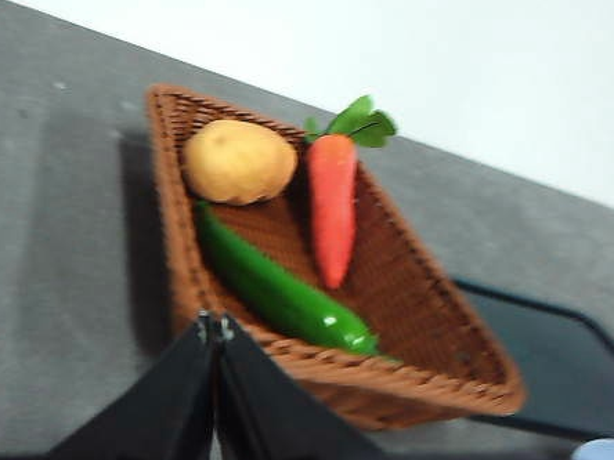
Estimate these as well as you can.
Tell the distance of the fingers tips to the basket @ (173, 228). [inches] Round it.
7 in

does the gripper's pointing line pass within 1.8 in of the pepper @ (281, 288)
(yes/no)
no

How much reach is still needed along the approach axis to get level with the carrot @ (329, 209)? [inches] Round it.
12 in

